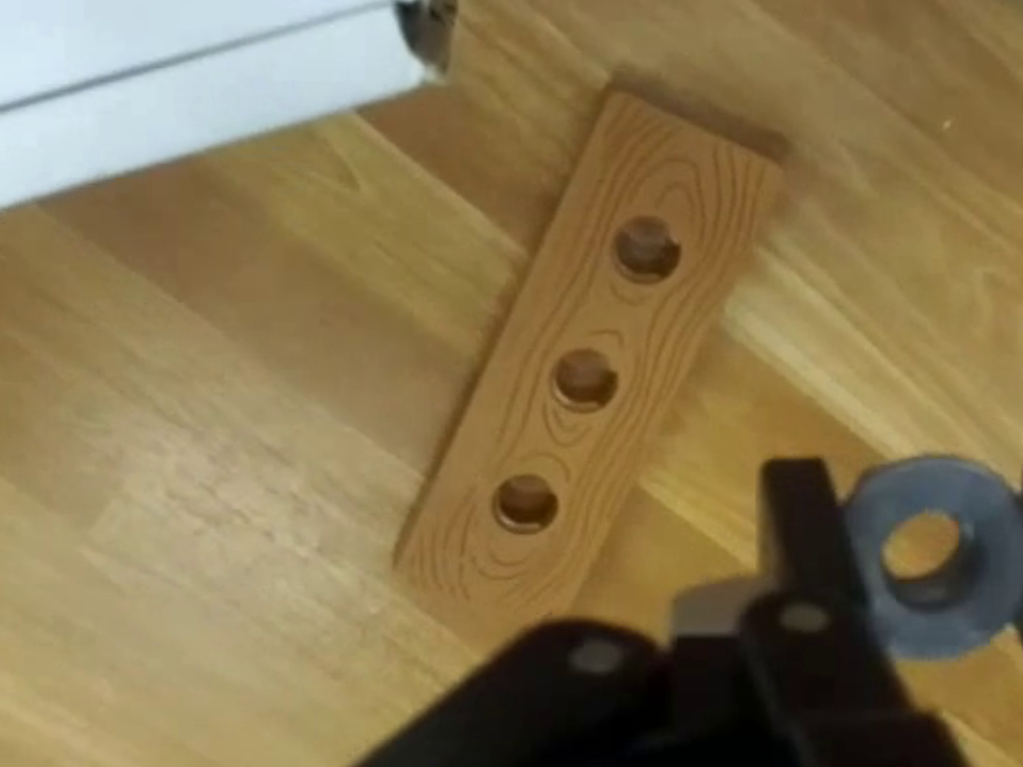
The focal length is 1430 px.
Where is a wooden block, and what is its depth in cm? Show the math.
Pixel: (613, 313)
Endpoints: (461, 631), (703, 121)
Apparent size = sqrt((703 - 461)^2 + (631 - 121)^2) = 565 px
Actual size ≈ 12.4 cm
Distance = focal length * actual size / apparent size = 1430 * 12.4 / 565 = 31.4 cm
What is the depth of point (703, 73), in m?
0.288
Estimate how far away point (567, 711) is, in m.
0.112
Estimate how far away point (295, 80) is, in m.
0.170
